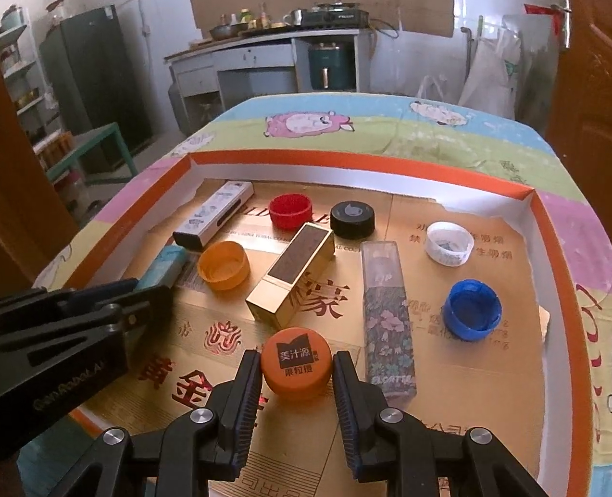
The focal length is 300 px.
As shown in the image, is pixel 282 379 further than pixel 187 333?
No

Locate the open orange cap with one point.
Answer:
(224, 264)

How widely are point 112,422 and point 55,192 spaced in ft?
0.831

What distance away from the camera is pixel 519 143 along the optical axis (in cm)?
31.7

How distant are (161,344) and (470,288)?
0.171 metres

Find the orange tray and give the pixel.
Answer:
[560,318]

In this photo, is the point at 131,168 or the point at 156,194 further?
the point at 131,168

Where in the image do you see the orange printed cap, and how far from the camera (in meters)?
(296, 369), 0.110 meters

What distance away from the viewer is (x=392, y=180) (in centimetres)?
21.6

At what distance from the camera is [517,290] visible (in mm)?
143

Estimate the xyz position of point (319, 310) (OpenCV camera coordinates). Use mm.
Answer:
(7, 32, 151)

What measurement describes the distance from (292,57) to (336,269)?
1.566m

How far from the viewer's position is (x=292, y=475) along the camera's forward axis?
9.6 centimetres

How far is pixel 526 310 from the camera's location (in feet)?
0.435

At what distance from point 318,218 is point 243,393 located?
144 millimetres

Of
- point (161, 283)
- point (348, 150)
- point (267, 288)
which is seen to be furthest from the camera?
point (348, 150)

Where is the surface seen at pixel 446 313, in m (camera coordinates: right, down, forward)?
(0.070, 0.031, 0.134)

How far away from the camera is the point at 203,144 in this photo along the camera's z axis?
1.184ft

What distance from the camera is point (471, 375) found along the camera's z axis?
0.115 metres

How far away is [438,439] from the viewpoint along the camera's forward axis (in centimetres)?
6.5
